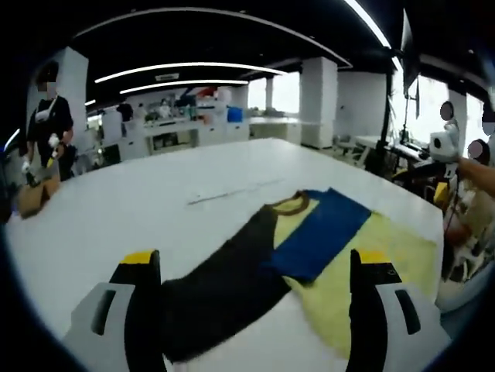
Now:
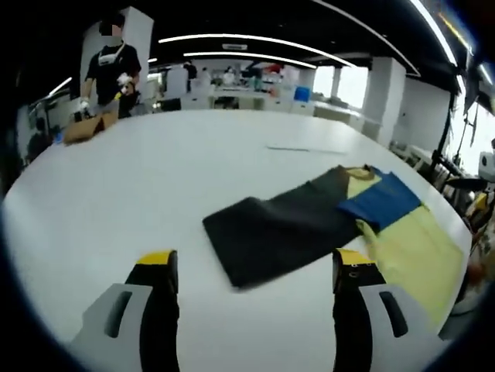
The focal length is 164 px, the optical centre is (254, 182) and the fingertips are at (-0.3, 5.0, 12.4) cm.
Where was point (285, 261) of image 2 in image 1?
[216, 333]
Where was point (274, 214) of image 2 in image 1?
[191, 293]
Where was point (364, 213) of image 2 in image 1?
[293, 264]
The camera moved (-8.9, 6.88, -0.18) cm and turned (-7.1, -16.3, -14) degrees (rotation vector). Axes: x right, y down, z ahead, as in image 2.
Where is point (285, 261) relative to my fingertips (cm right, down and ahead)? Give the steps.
Same point in image 1: (216, 333)
Lens distortion: too large to triangulate
Estimated depth ≈ 17.0 cm
Right of the camera ≈ 3.6 cm
Down from the camera ≈ 9.0 cm
From the fingertips = (right, down, depth) - fingertips = (3.6, 9.0, 17.0) - (-0.3, 5.0, 12.4) = (3.9, 4.0, 4.6) cm
Between the fingers? no
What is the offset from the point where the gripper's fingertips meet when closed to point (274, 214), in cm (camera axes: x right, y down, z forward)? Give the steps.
Same point in image 1: (191, 293)
Lens distortion: too large to triangulate
Estimated depth ≈ 22.4 cm
Right of the camera = (x - centre x) * depth / focal length = (274 - 254) * 22.4 / 164 = 2.7 cm
Down from the camera = (y - centre y) * depth / focal length = (214 - 182) * 22.4 / 164 = 4.4 cm
From the fingertips = (right, down, depth) - fingertips = (2.7, 4.4, 22.4) - (-0.3, 5.0, 12.4) = (3.0, -0.6, 10.0) cm
Between the fingers? no
